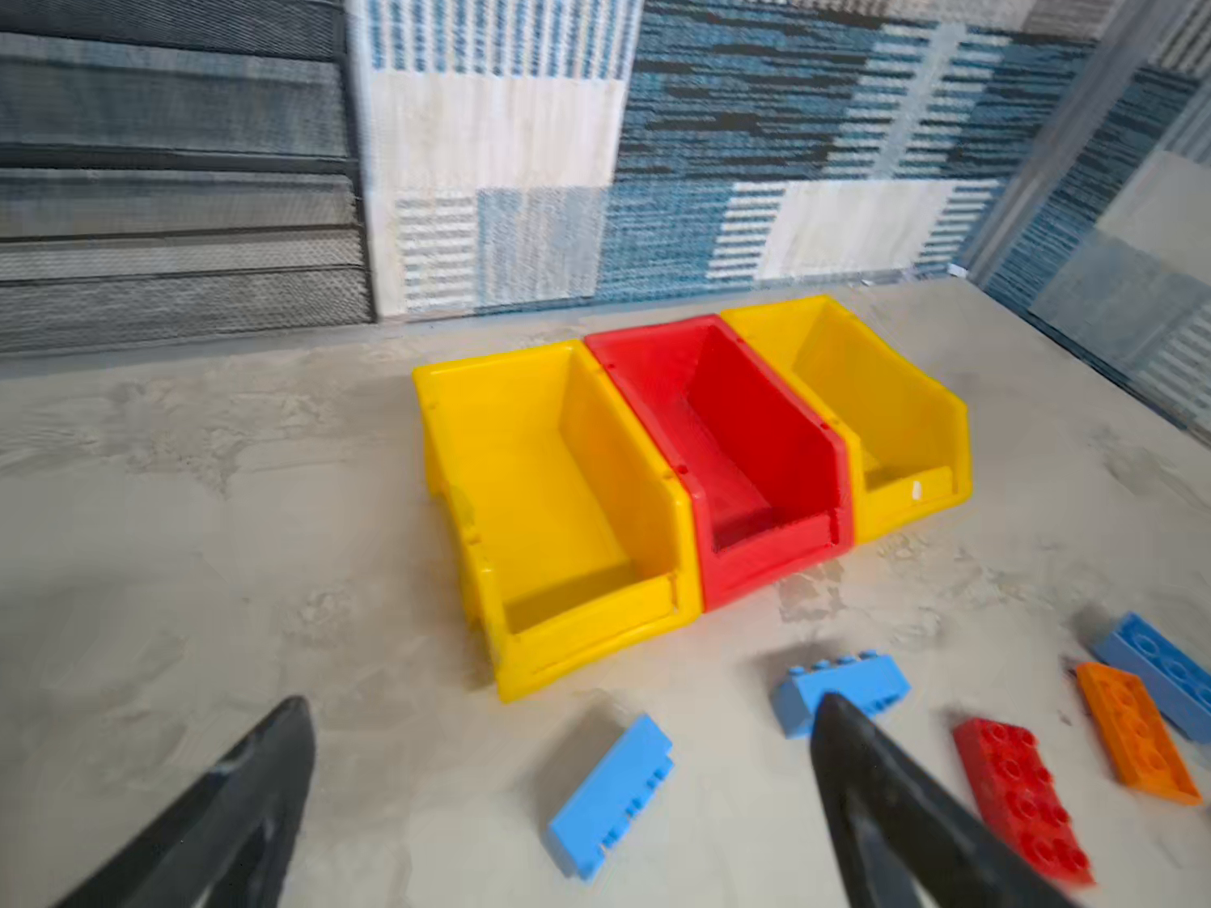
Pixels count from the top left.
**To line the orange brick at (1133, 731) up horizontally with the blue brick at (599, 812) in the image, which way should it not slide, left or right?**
right

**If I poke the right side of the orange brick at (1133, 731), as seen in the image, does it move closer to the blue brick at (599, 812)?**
yes

